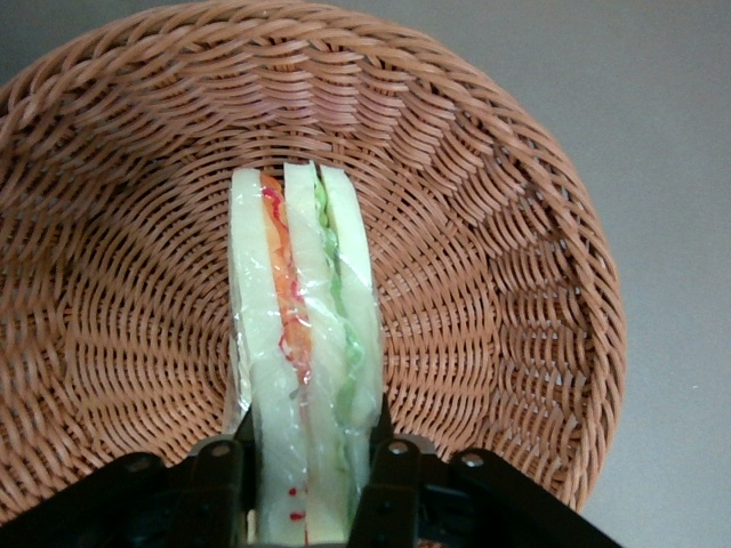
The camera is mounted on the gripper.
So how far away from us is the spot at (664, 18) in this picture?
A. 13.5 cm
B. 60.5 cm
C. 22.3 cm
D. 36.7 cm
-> C
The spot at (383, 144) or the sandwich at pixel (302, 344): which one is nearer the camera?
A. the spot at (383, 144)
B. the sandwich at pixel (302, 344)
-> B
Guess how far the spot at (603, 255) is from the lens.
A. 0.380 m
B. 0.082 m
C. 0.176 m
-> C
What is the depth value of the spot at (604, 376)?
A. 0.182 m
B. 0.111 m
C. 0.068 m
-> A
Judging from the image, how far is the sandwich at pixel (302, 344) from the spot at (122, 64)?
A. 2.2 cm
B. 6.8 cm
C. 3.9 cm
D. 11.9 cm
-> D
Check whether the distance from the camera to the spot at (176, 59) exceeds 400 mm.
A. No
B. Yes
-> A
